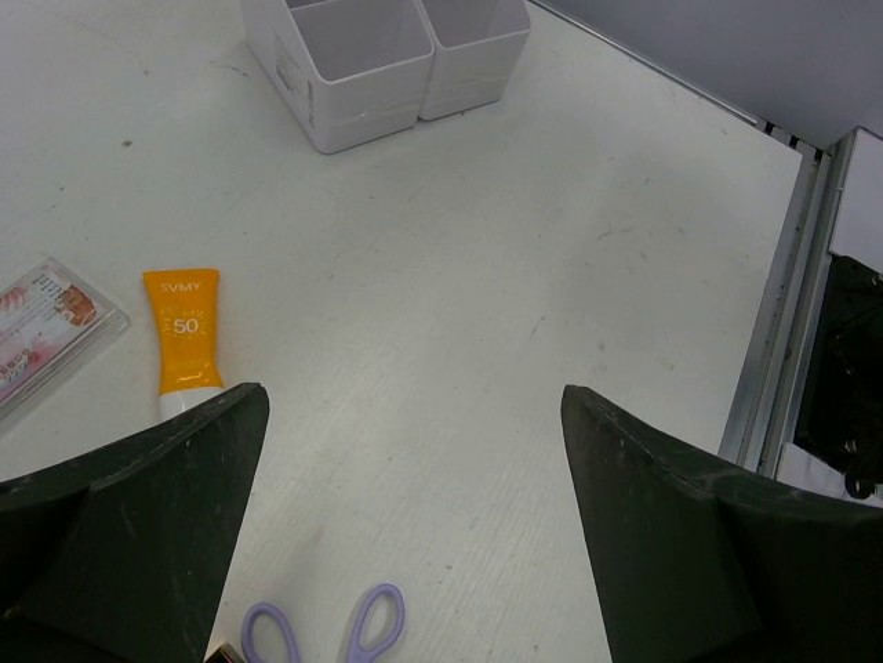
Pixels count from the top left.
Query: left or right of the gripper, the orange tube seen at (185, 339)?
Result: left
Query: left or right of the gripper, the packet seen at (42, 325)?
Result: left
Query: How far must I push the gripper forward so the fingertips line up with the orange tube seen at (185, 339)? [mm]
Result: 118 mm
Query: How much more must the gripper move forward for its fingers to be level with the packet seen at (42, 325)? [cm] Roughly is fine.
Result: 12 cm
